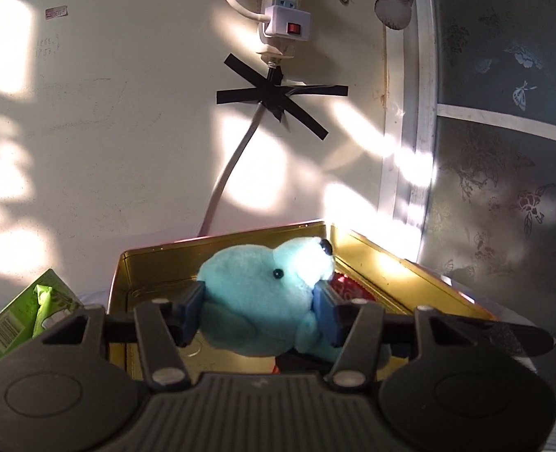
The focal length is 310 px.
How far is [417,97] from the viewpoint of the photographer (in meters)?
0.51

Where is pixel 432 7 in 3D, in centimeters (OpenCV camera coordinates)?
(29.7, -40.1, 41.0)

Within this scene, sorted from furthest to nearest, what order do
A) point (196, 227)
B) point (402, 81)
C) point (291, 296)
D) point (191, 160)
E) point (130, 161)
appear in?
point (402, 81), point (196, 227), point (191, 160), point (130, 161), point (291, 296)

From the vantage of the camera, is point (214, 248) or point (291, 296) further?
point (214, 248)

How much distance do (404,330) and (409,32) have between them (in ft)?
1.88

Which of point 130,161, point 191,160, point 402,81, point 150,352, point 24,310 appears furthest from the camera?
point 402,81

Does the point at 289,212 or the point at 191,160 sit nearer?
the point at 191,160

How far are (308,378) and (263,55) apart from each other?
423 millimetres

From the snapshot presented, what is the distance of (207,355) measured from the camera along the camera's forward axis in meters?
0.27

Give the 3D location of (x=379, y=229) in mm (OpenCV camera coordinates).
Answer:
(213, 7, 617)

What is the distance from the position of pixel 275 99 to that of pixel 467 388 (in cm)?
43.0

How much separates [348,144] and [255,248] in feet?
1.37

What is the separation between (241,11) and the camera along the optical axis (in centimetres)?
29.4

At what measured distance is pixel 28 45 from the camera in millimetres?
227

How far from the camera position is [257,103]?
0.41m

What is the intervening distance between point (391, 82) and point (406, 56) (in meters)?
0.06

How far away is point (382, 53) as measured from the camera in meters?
0.49

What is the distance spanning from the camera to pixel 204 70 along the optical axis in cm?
35.9

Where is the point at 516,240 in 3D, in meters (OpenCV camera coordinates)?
(0.401, 0.027, 0.398)

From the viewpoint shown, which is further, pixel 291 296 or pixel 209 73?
pixel 209 73

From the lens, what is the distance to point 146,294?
0.36 metres

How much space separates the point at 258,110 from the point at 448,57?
1.210 ft

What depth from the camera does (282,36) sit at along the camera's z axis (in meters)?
0.34
